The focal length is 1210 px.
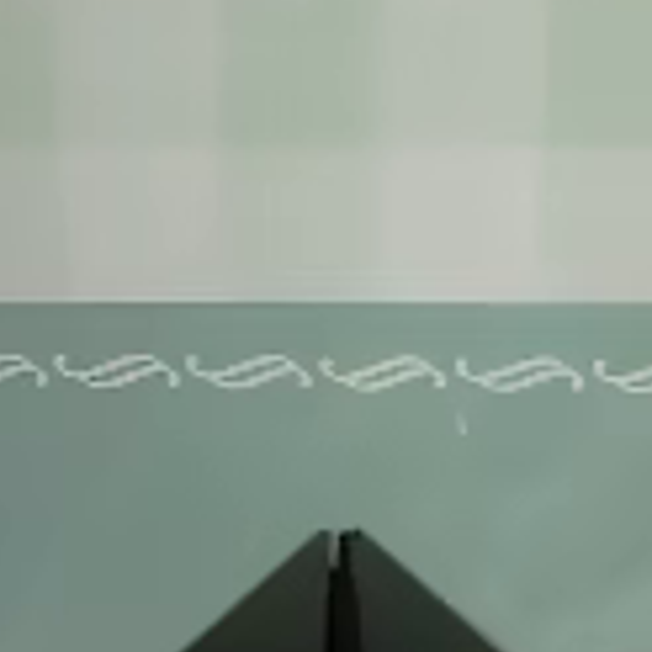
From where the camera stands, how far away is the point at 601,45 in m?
0.307

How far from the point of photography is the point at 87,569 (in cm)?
35.2

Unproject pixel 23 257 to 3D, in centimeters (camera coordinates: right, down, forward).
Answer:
(-8.2, -1.9, 32.9)

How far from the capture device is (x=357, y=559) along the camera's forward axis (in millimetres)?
179

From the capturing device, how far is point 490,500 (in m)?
0.340

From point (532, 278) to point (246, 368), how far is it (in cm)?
8.1

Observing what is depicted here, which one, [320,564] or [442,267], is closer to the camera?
[320,564]

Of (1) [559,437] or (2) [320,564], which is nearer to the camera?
(2) [320,564]

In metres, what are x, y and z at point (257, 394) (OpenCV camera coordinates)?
(-0.019, 0.019, 0.336)

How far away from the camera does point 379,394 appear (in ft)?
1.096

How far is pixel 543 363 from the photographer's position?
32.9 centimetres

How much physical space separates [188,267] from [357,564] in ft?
0.538

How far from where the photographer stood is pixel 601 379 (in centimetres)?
33.0

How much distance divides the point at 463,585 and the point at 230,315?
10.3cm

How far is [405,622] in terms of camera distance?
0.509 feet

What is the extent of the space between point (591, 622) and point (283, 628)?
0.217 meters

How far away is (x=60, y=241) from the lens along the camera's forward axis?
0.327 m

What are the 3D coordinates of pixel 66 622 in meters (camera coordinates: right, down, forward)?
(-0.076, 0.087, 0.357)

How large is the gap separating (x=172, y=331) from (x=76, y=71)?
73 millimetres

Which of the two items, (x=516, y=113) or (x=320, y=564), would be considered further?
(x=516, y=113)

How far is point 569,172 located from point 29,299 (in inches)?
5.87
